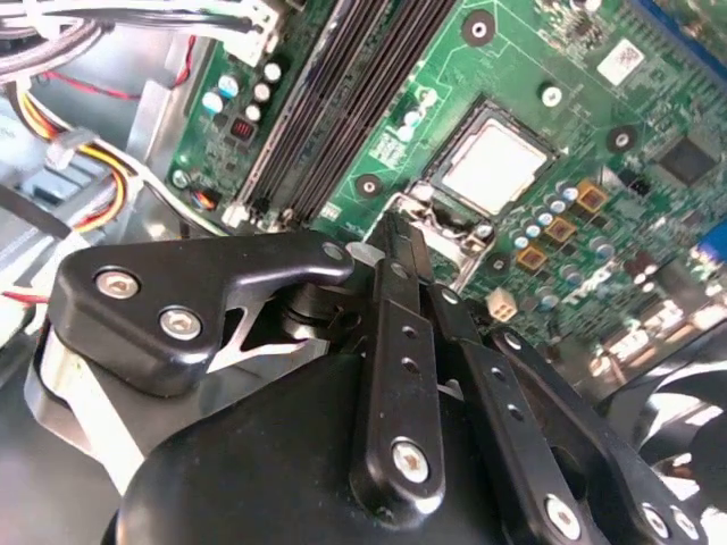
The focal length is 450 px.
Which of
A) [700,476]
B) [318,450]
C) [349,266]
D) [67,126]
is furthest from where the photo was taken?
[67,126]

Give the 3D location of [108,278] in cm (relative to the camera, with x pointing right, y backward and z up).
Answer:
(-4.2, -7.4, -0.2)

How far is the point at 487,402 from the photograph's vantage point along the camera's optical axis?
0.085 m

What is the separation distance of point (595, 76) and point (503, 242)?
0.079m

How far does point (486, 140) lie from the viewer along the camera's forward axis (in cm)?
18.1

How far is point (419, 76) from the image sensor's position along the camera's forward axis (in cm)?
17.4

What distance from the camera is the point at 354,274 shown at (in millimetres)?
122

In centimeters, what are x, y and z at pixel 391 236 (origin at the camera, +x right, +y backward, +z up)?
(1.0, -14.8, 1.0)

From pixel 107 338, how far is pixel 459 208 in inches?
6.44

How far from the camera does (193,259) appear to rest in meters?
0.089

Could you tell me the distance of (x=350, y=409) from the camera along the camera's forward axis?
0.254 feet

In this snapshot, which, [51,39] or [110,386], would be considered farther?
[51,39]

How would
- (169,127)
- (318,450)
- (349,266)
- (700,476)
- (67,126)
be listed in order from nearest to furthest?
(318,450), (349,266), (700,476), (67,126), (169,127)

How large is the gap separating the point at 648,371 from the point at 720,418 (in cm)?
3.4

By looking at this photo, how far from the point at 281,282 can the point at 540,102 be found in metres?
0.135

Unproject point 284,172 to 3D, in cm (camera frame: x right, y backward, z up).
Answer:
(-3.3, -19.4, 4.2)

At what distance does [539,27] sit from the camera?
162 mm

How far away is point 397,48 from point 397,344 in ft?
0.400

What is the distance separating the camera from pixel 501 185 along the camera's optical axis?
191 millimetres

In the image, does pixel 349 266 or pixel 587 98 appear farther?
pixel 587 98

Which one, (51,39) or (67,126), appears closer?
(51,39)

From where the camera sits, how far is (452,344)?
4.14 inches

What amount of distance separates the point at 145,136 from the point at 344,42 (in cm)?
10.1
